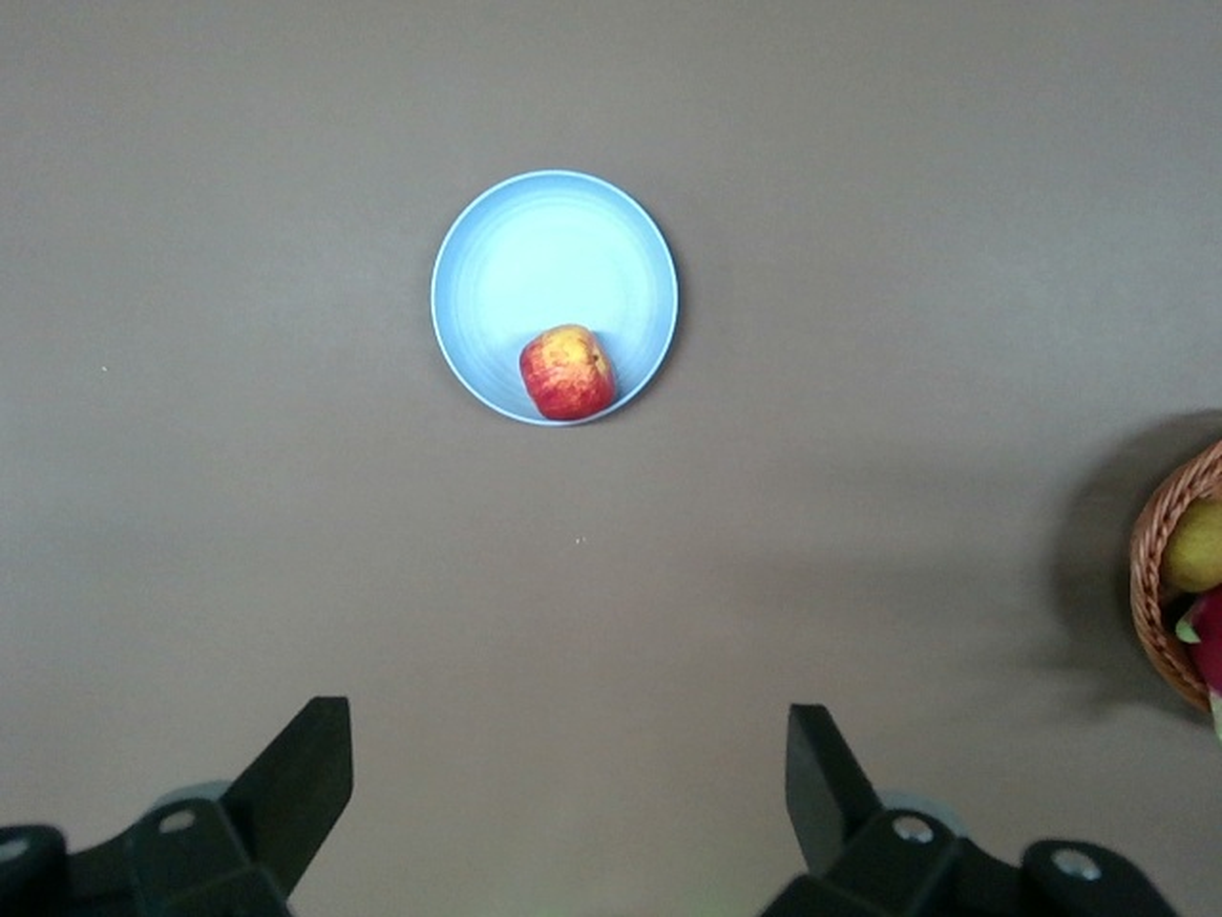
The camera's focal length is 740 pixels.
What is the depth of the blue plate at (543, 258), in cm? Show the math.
True size ~ 19.8 cm
Opposite edges: (432, 298), (676, 298)
Size in pixels = 676 - 432 = 244 px
Distance from the camera = focal length * true size / size in pixels = 740 * 19.8 / 244 = 60.0 cm
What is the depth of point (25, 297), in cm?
65.8
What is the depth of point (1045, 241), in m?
0.571
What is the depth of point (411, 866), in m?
0.703
